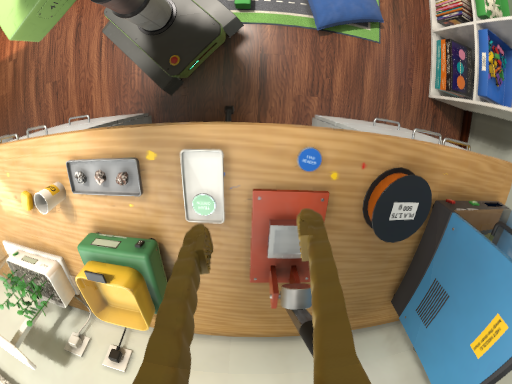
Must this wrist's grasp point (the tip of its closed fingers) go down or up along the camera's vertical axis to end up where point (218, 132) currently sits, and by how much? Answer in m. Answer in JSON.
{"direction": "up", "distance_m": 0.136}

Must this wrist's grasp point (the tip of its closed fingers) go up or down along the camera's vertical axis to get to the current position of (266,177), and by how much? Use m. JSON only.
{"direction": "up", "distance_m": 0.058}

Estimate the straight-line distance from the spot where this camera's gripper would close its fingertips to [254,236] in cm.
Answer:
30.8

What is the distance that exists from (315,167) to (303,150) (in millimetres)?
41

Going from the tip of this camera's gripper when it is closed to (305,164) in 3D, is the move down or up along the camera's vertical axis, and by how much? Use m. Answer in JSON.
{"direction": "up", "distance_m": 0.081}

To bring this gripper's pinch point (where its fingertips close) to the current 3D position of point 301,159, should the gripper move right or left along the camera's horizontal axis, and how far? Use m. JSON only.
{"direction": "right", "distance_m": 0.085}

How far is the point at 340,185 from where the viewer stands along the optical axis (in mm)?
443

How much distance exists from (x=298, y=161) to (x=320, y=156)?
4.3 cm

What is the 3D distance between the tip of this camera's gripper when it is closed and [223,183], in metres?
0.268

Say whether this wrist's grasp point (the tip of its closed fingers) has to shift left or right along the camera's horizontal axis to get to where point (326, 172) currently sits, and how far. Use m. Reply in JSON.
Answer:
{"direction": "right", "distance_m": 0.137}

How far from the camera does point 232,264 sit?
1.698 feet

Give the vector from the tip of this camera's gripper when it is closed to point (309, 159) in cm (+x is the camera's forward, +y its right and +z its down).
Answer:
(24.5, 10.0, -9.0)

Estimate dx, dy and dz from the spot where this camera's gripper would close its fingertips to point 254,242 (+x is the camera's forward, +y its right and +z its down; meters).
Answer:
(0.308, -0.002, 0.075)

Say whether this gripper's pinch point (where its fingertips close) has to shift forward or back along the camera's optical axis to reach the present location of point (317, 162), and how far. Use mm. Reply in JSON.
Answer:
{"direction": "forward", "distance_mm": 248}

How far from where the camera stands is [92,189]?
17.10 inches

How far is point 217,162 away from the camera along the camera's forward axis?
1.373 feet

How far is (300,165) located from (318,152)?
41mm

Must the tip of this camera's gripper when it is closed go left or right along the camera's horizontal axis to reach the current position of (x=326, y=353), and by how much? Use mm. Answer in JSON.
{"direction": "right", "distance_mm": 21}

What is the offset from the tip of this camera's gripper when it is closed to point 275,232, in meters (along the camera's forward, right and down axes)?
(0.276, 0.039, 0.048)

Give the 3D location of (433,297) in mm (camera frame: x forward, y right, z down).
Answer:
(407, 432, 257)
